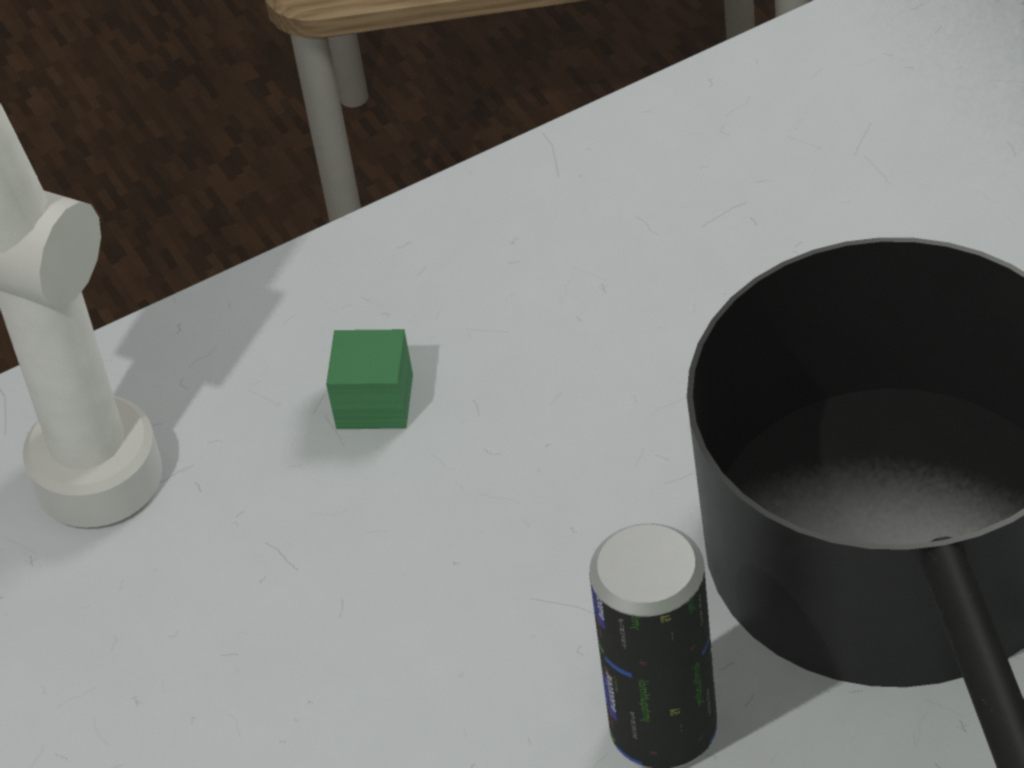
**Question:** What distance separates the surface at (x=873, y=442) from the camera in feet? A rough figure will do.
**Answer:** 5

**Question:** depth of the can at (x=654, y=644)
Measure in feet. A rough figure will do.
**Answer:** 4

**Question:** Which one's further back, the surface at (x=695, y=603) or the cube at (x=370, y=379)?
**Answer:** cube at (x=370, y=379)

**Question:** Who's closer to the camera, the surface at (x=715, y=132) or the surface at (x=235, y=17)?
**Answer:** surface at (x=715, y=132)

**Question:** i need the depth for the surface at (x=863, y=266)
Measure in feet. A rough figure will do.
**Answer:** 5

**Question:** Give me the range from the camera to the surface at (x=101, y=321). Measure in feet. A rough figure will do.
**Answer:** 9

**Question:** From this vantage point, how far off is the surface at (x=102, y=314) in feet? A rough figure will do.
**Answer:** 9

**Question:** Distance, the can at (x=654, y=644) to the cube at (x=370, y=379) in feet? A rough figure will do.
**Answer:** 1

